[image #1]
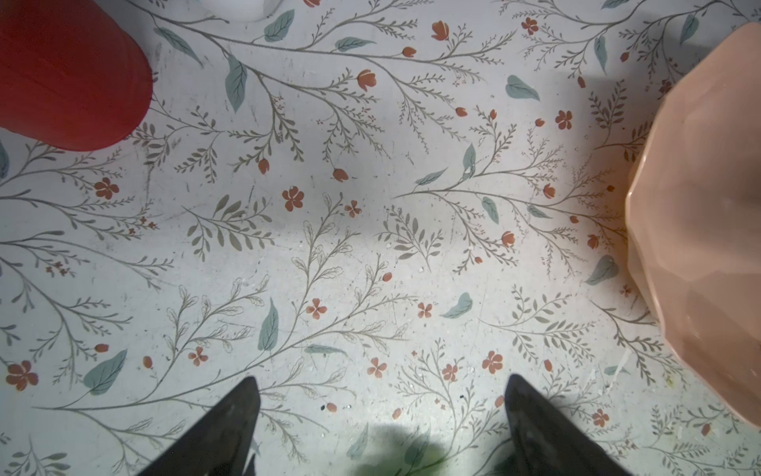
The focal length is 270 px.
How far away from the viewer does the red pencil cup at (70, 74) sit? 14.5 cm
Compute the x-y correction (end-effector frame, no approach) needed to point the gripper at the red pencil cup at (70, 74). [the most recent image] 16.6 cm left, then 9.7 cm up
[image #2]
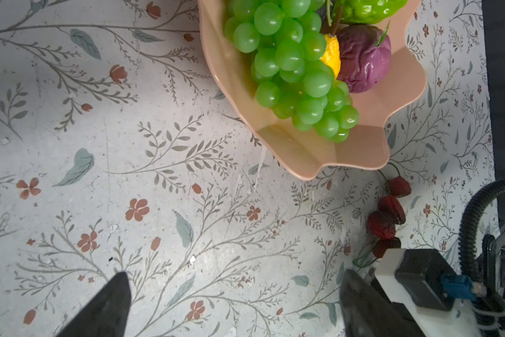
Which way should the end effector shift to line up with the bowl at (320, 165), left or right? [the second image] right
